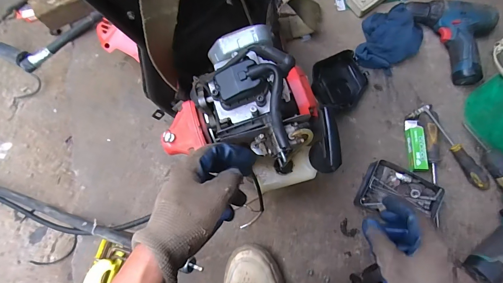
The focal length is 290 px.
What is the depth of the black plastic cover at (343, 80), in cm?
62.1
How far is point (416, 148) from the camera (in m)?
0.577
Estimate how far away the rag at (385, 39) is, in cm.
63.0
